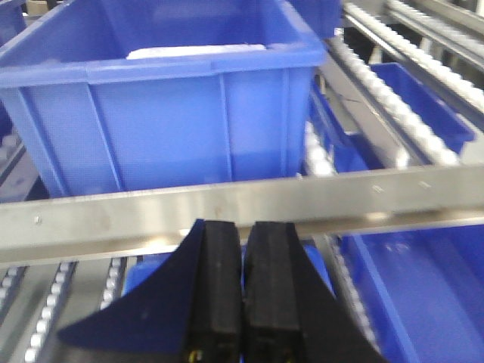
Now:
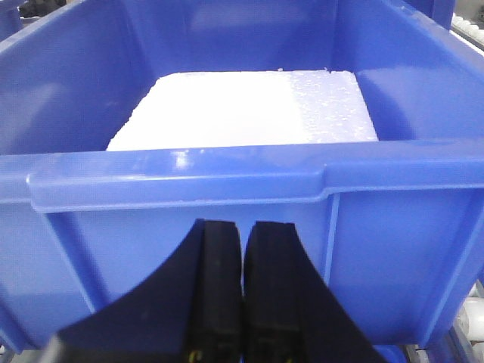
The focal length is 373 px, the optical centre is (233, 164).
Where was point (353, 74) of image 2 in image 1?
[264, 46]
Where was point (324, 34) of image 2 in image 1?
[249, 22]
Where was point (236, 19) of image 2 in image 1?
[185, 12]
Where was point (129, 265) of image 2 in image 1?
[128, 126]
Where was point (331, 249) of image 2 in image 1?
[226, 110]
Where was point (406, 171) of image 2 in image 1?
[245, 59]
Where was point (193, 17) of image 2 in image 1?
[154, 12]
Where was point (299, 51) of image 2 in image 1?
[233, 35]
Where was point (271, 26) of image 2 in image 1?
[211, 17]
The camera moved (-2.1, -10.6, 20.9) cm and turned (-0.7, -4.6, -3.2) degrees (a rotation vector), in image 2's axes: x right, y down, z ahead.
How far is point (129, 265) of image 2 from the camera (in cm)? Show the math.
Match in image 1: (128, 126)
Lens distortion: small
Corrected for the turn = (128, 126) rotated by (0.7, 4.6, 3.2) degrees = (162, 117)
Shift in y = 117 - 265 = -148 px
Pixels from centre = 117 - 164 = -47 px
Depth = (focal length * move down - pixels from centre * move ahead) / shift = (373 * (-10.6) - (-47) * 20.9) / (-148) = (-3953.8 - (-982.3)) / (-148) = -2971.5 / (-148) = 20.1 cm
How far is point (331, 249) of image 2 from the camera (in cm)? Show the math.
Match in image 1: (226, 110)
Lens distortion: small
Corrected for the turn = (226, 110) rotated by (0.7, 4.6, 3.2) degrees = (259, 106)
Shift in y = 106 - 249 = -143 px
Pixels from centre = 106 - 164 = -58 px
Depth = (focal length * move down - pixels from centre * move ahead) / shift = (373 * (-10.6) - (-58) * 20.9) / (-143) = (-3953.8 - (-1212.2)) / (-143) = -2741.6 / (-143) = 19.2 cm
